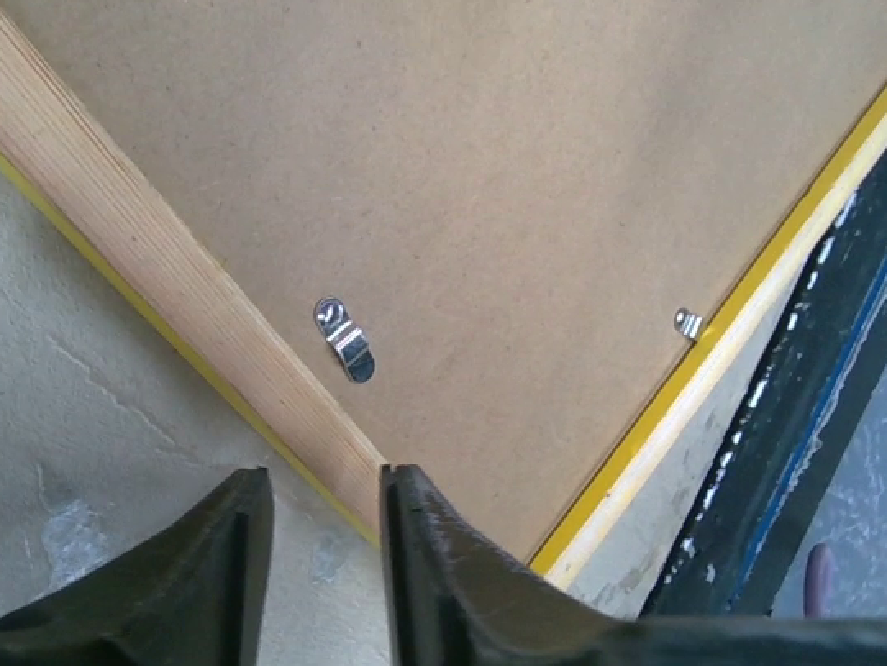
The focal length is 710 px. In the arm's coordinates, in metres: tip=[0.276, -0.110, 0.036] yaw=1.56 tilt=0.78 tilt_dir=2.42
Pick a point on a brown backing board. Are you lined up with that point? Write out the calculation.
Brown backing board: pixel (502, 151)
Where the gripper would land if lowered straight down: (304, 465)
Gap right in the picture: about 0.064 m
Gap up in the picture: about 0.069 m
Picture right, in the arm's axes = (cos(yaw), sin(yaw)) = (cos(1.56), sin(1.56)) = (0.011, 1.000)
Picture up, in the arm's axes = (-sin(yaw), cos(yaw)) = (-1.000, 0.011)
Move = gap right * picture right + gap up * picture up = 0.064 * (0.011, 1.000) + 0.069 * (-1.000, 0.011) = (-0.068, 0.065) m
New position = tip + move = (0.276, -0.110) + (-0.068, 0.065) = (0.208, -0.045) m
Length of the move = sqrt((-0.068)^2 + 0.065^2) = 0.094 m
Lined up (within 0.02 m)? 0.094 >= 0.02, so no
